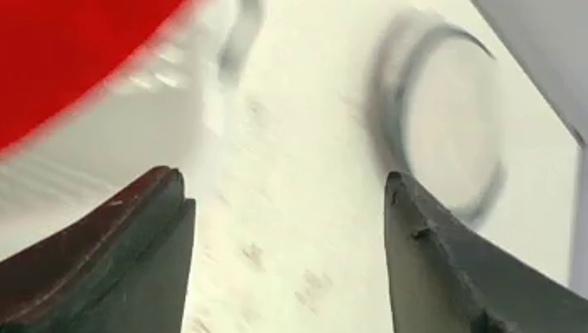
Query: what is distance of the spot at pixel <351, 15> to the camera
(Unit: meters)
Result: about 0.567 meters
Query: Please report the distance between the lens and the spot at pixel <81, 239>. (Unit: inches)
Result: about 4.1 inches
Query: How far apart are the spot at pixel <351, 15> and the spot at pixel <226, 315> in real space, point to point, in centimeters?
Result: about 25.6 centimeters
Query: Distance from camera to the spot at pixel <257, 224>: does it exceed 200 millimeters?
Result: yes
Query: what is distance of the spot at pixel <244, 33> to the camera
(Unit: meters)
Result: about 0.471 meters
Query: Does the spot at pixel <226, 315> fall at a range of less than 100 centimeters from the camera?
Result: yes
